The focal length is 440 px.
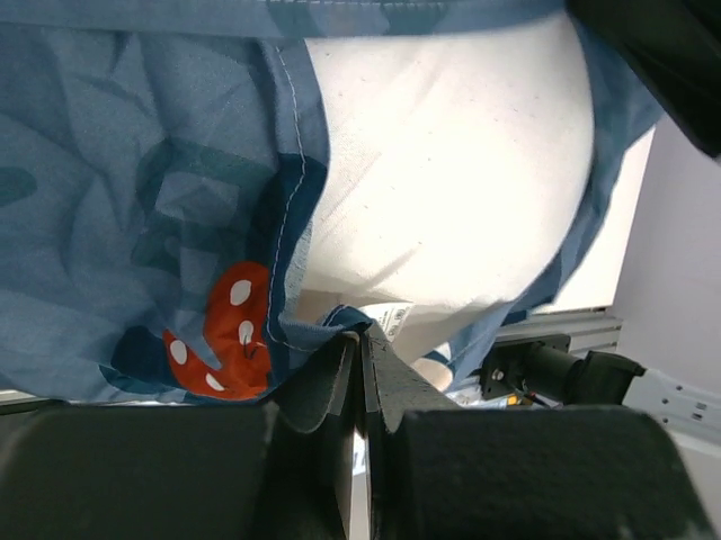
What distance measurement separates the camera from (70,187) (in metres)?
0.161

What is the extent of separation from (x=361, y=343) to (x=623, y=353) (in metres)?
0.820

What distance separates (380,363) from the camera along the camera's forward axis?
0.100m

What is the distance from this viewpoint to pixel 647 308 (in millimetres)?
747

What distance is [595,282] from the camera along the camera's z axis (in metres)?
0.655

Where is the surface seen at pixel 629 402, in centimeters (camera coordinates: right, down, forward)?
(27.7, 12.5, 43.9)

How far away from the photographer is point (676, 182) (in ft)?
2.314

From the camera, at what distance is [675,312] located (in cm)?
71.5

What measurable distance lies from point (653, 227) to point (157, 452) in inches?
34.87

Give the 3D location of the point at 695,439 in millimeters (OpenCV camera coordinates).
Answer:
(300, 142, 380)

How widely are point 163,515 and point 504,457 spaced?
2.3cm

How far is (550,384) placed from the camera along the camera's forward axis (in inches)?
20.38

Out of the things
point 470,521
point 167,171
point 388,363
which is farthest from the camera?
point 167,171

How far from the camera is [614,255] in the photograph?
26.56 inches

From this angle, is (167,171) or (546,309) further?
(546,309)

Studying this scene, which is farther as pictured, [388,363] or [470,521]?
[388,363]

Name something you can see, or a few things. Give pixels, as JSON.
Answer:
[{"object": "small white label", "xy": [397, 316]}, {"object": "pillow", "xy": [451, 181]}]
